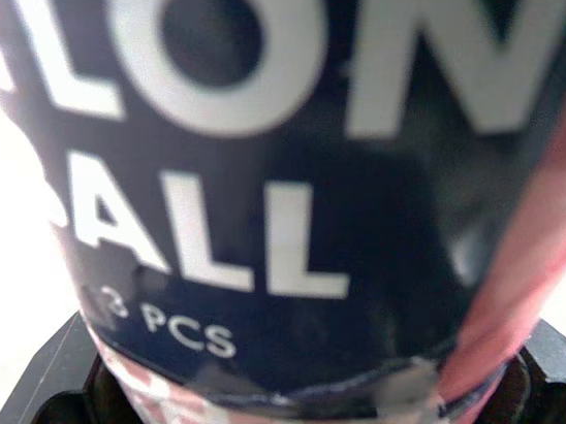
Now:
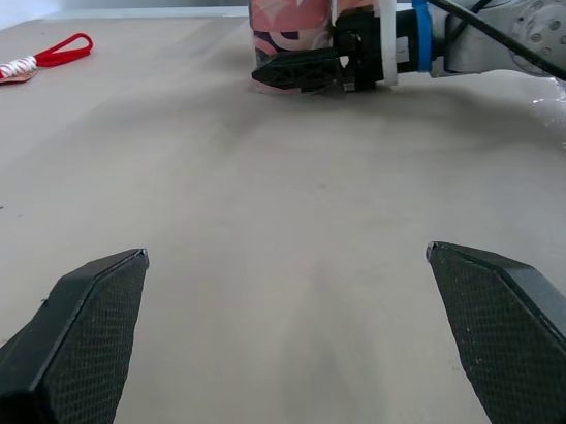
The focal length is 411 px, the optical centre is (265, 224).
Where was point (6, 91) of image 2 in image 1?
out of view
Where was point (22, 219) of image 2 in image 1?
out of view
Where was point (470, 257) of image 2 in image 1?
on the gripper
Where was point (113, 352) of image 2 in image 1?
on the gripper
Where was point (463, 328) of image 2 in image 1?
on the gripper
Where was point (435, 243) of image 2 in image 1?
on the gripper
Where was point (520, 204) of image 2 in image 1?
out of view
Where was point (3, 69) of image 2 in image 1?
out of view
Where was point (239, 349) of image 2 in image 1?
out of view
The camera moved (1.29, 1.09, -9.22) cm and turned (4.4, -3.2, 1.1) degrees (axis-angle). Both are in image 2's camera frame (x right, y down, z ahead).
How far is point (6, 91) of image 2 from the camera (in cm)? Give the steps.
In image 1: out of view, so can't triangulate
Depth by eye ≈ 41.9 cm
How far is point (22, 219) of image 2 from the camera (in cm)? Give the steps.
In image 1: out of view, so can't triangulate
Depth by eye ≈ 23.1 cm
